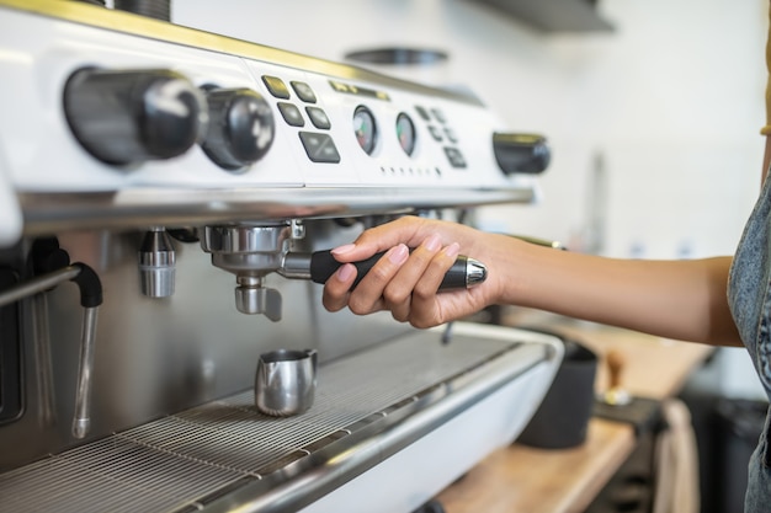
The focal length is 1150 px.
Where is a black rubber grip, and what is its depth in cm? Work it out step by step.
Location: (363, 266)
Edges: (310, 265), (466, 274)
Size in the image = √((466 − 310)² + (274 − 265)²) = 156 px
True size ≈ 11.5 cm
Distance from the camera = focal length × true size / size in the image = 1150 × 11.5 / 156 = 84.8 cm
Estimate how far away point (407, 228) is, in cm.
89.4
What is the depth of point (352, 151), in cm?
87.2
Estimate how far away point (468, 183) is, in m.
1.028
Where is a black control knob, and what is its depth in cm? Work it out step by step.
Location: (133, 113)
Edges: (64, 107), (206, 119)
Size in the image = √((206 − 64)² + (119 − 107)²) = 143 px
True size ≈ 8.0 cm
Distance from the camera = focal length × true size / size in the image = 1150 × 8.0 / 143 = 64.3 cm
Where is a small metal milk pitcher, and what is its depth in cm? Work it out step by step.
Location: (286, 381)
Edges: (269, 413), (304, 349)
Size in the image = √((304 − 269)² + (413 − 349)²) = 73 px
True size ≈ 6.0 cm
Distance from the camera = focal length × true size / size in the image = 1150 × 6.0 / 73 = 94.5 cm
